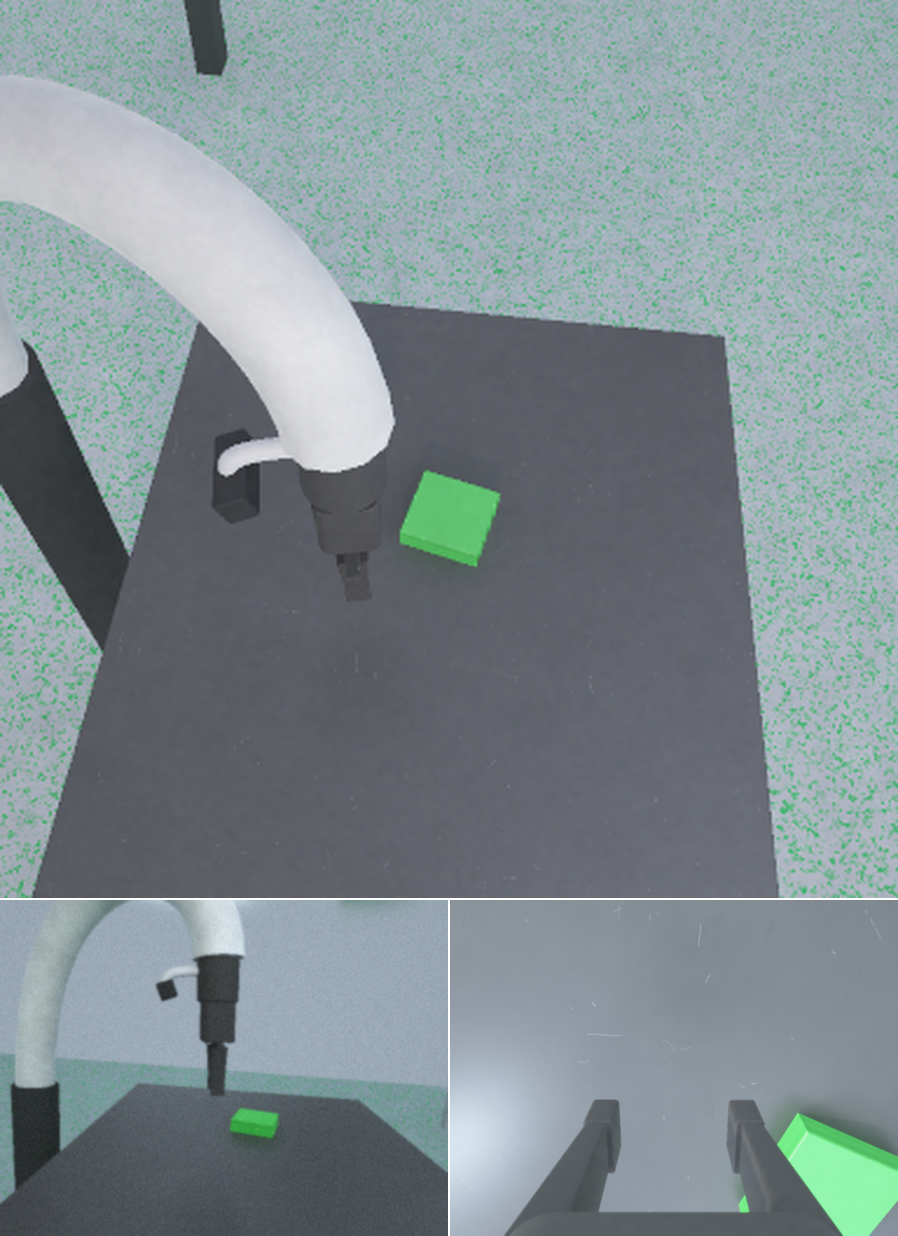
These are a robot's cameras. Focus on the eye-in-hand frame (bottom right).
closer one? the point at [567, 919] / the point at [681, 1207] Comparing how far the point at [567, 919] and the point at [681, 1207] are from the camera, the nearer is the point at [567, 919].
closer one? the box at [841, 1174] / the point at [885, 908] Comparing how far the box at [841, 1174] and the point at [885, 908] are from the camera, the nearer is the point at [885, 908].
What distance is the point at [725, 998] from the camera at? Roughly is fine. From where the picture was taken, the point at [725, 998] is about 213 millimeters away.
What's the depth to the point at [581, 1062]? Roughly is fine. Measured from the camera, the point at [581, 1062] is 229 millimeters away.
Now find how far the point at [855, 1046] is from the box at [841, 1174]. Roughly is fine. distance from the box at [841, 1174] to the point at [855, 1046] is roughly 70 millimeters
Report the depth value at the point at [855, 1046]. Roughly is fine. The point at [855, 1046] lies at roughly 219 millimeters from the camera.
Please report the distance between the lens and the point at [724, 961]. Roughly is fine. From the viewpoint of this photo, the point at [724, 961] is 206 millimeters away.
